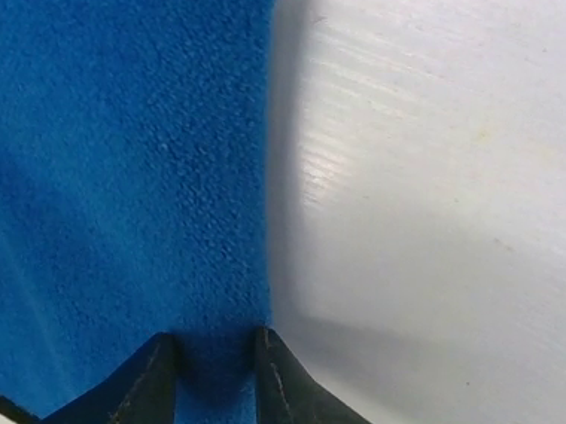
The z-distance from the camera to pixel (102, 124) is fourteen centimetres.
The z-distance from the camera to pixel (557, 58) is twelve centimetres.
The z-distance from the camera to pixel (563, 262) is thirteen centimetres.
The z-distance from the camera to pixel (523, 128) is twelve centimetres.
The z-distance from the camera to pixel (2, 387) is nineteen centimetres.
